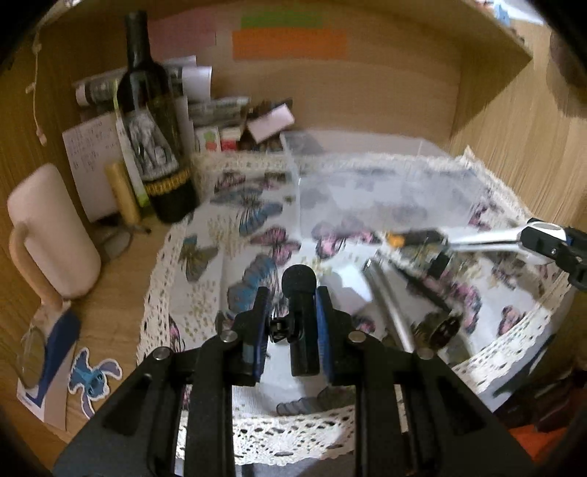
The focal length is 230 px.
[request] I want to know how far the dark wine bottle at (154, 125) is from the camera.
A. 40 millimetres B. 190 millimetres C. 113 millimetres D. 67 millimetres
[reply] B
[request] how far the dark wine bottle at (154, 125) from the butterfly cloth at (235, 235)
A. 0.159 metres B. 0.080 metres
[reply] A
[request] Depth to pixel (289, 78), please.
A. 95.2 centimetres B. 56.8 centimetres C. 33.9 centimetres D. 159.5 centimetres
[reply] C
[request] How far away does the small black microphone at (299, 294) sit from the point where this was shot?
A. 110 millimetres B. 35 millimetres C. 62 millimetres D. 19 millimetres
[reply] A
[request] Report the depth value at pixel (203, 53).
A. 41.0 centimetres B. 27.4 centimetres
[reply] B
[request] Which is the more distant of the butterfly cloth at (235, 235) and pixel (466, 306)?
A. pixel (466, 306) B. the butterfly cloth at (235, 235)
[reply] B
